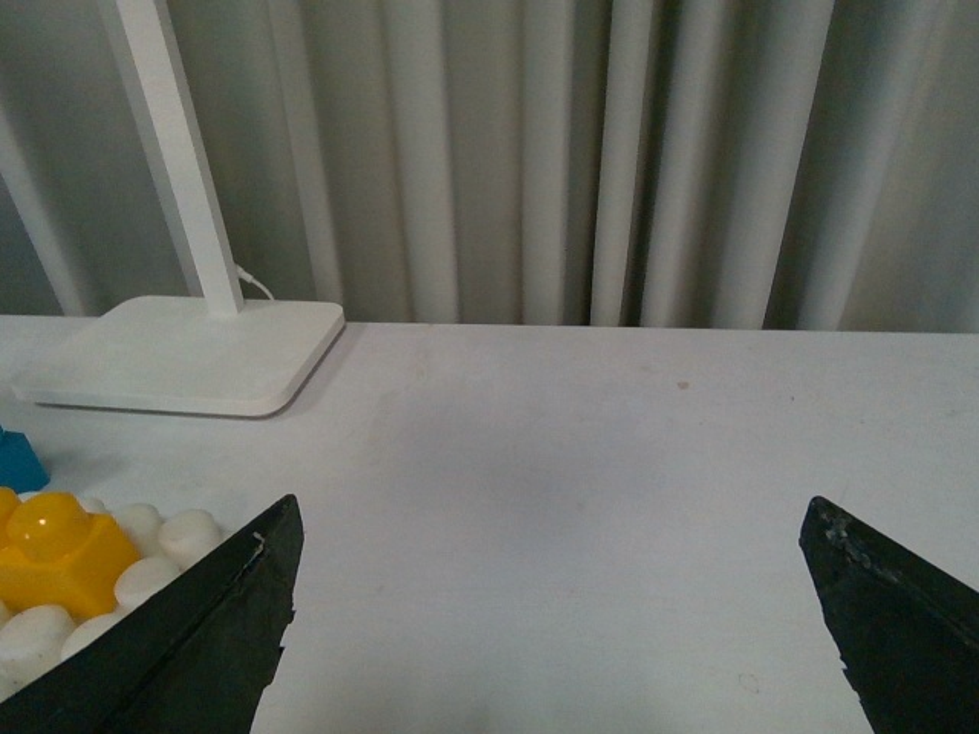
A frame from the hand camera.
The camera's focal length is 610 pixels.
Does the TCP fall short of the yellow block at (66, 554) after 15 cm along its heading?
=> No.
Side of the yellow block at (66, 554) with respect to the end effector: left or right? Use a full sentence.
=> Compared with the jaws, the yellow block at (66, 554) is off to the left.
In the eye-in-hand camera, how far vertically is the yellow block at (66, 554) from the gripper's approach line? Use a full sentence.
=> In the eye-in-hand camera, the up/down gap between the gripper's aim and the yellow block at (66, 554) is 12 cm down.
